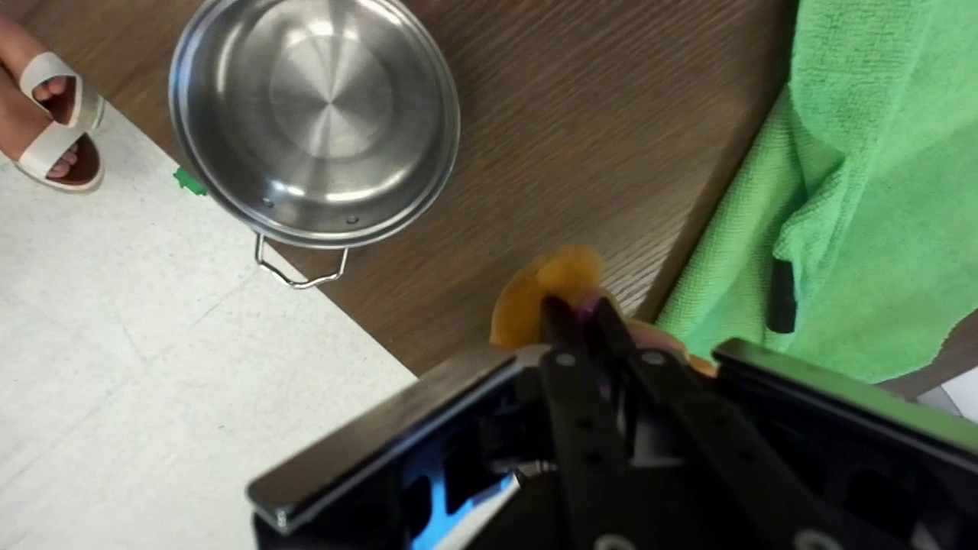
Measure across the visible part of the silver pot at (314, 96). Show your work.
Real span ≈ 9.9 cm
Edge pixels: (206, 186), (425, 32)
Apparent span = √((425 − 206)² + (186 − 32)²) = 268 px
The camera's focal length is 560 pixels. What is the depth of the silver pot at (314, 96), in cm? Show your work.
Depth = focal length × real span / apparent span = 560 × 9.9 / 268 = 20.7 cm
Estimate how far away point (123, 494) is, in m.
1.313
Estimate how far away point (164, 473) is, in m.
1.293
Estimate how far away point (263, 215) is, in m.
0.218
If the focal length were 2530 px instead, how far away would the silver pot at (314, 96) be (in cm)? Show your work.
Depth = focal length × real span / apparent span = 2530 × 9.9 / 268 = 93.5 cm
